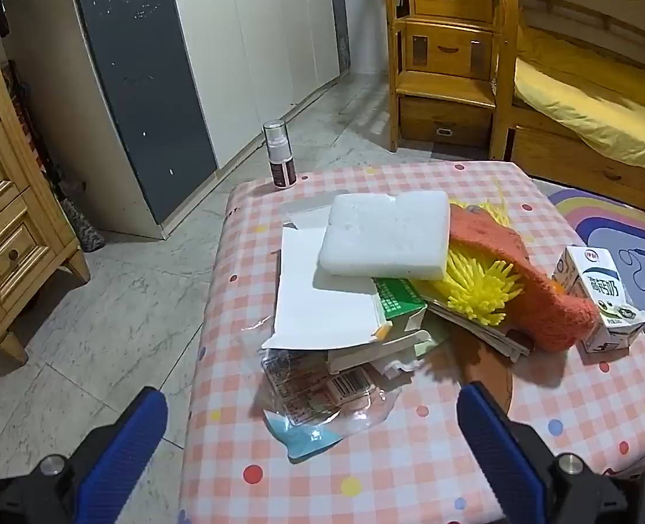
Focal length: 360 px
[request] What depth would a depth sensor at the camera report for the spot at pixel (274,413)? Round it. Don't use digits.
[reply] ten inches
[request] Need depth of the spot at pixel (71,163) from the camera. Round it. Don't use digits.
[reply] forty inches
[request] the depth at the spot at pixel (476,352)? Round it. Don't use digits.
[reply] ten inches
